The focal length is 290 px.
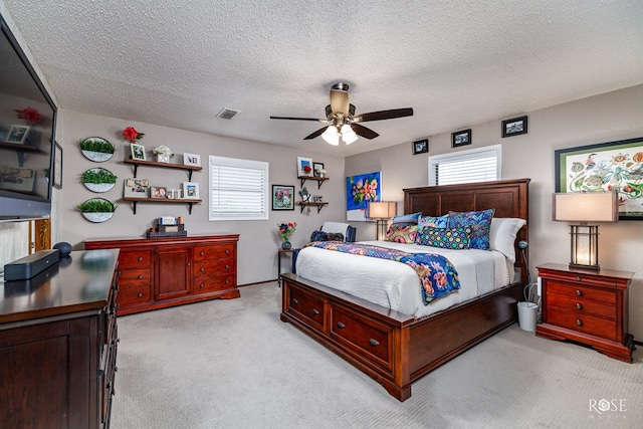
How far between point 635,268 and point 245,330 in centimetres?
395

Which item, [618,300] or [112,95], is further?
[112,95]

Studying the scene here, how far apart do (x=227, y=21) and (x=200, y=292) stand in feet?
11.0

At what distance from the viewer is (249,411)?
6.08ft

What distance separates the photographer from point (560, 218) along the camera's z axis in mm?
2869

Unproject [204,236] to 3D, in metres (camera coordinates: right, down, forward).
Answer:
(-1.64, 0.31, 4.05)

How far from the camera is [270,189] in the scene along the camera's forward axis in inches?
206

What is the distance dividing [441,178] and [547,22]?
8.95ft

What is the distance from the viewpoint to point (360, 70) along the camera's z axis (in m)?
2.55

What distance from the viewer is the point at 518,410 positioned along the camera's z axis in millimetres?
1844

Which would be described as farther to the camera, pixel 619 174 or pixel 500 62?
pixel 619 174

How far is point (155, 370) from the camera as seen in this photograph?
2316mm

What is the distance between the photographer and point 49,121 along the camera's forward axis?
176 cm

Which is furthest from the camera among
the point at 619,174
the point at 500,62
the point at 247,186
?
the point at 247,186

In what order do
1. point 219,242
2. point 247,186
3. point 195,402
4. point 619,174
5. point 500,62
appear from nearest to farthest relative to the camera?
point 195,402 → point 500,62 → point 619,174 → point 219,242 → point 247,186

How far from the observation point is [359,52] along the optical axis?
228cm

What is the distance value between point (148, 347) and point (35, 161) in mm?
1911

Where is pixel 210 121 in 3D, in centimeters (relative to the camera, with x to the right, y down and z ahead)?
(-151, -127, 394)

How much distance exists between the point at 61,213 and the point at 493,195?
5.37 m

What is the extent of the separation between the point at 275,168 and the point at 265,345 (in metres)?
3.29

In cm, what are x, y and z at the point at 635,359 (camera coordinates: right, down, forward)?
(270, 124, 249)

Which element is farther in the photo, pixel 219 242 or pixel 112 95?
pixel 219 242

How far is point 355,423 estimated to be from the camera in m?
1.74
